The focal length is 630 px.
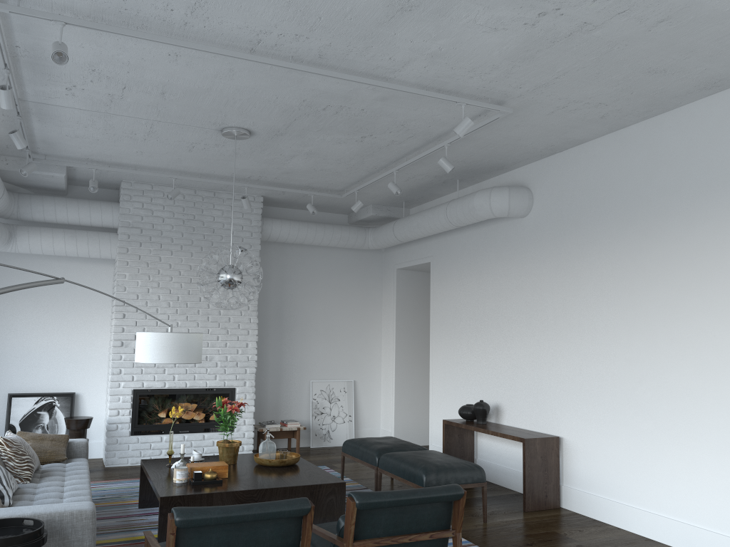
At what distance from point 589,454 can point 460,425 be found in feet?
4.63

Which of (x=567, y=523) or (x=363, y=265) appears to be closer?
(x=567, y=523)

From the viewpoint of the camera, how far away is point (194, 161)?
645 centimetres

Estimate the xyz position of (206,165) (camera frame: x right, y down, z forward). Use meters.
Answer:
(-1.66, -1.13, 6.60)

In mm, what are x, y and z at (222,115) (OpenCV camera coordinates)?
(-1155, -1276, 5109)

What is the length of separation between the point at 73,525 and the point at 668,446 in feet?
13.1

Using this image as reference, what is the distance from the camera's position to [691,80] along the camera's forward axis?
14.0 ft

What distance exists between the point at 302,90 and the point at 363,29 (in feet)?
3.34

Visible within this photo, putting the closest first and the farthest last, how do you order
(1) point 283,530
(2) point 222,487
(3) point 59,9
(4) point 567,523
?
(1) point 283,530 < (3) point 59,9 < (2) point 222,487 < (4) point 567,523

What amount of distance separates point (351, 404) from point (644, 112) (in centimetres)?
547

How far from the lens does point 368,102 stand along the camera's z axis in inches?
188

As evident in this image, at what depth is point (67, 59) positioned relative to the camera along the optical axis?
3.42 m

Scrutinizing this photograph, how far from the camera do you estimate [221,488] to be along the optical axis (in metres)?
4.36

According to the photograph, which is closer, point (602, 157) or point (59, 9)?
point (59, 9)

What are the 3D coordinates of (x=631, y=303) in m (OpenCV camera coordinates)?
(2.13, 0.24, 5.04)

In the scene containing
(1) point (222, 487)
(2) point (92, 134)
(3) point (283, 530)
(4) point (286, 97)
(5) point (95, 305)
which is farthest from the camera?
(5) point (95, 305)

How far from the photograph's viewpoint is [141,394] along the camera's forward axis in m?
7.15

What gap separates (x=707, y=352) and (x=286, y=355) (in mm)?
5368

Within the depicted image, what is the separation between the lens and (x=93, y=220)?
7.23 metres

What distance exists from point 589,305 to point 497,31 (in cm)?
273

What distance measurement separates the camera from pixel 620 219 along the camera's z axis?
5.20 metres

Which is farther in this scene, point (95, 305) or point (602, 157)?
point (95, 305)

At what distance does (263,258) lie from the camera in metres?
8.48
